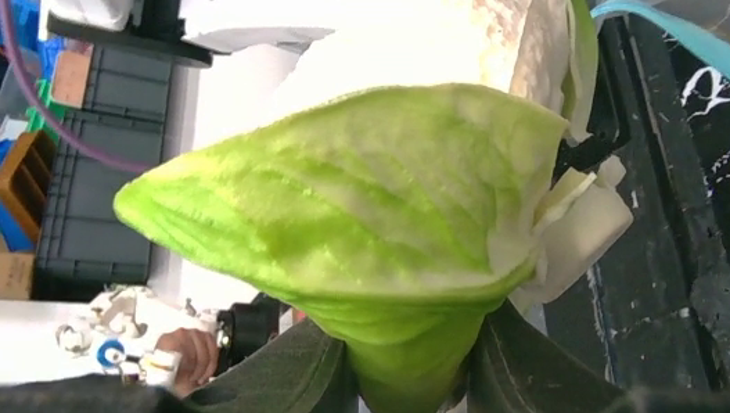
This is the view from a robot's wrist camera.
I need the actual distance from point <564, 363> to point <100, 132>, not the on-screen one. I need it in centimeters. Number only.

235.7

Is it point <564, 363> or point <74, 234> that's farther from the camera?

point <74, 234>

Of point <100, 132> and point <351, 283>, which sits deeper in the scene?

point <100, 132>

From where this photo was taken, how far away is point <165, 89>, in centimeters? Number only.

238.0

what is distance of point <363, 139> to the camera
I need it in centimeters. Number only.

8.0

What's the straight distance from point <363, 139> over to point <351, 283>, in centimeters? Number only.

2.0

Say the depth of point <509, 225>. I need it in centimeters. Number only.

9.0

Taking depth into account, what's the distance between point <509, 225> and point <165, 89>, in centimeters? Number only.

246.1

